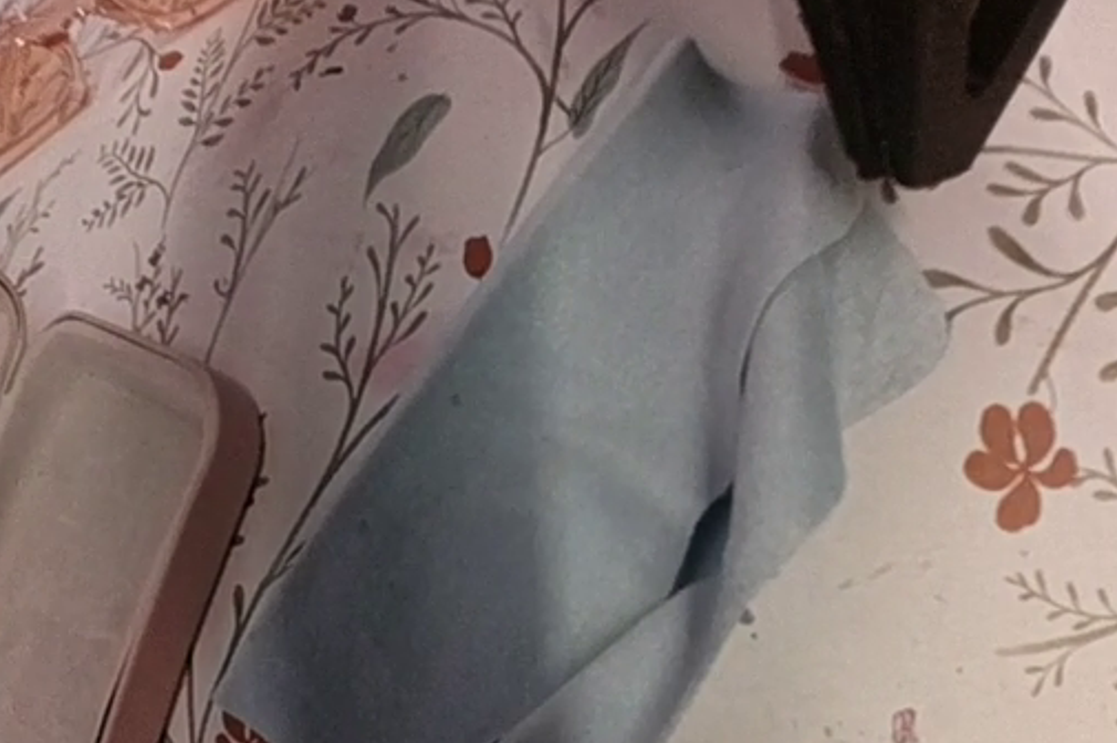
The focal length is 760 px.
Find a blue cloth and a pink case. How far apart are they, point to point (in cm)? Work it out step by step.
Blue cloth: pixel (507, 611), depth ≈ 10.9 cm
Pink case: pixel (80, 463), depth ≈ 13.2 cm
Difference across the image ≈ 9.7 cm
Depth difference = 13.2 - 10.9 = 2.3 cm
Straight-line distance = √(difference across the image² + depth difference²) = √(9.7² + 2.3²) = 10.0 cm
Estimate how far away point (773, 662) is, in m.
0.101
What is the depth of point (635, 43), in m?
0.130
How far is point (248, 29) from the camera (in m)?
0.158
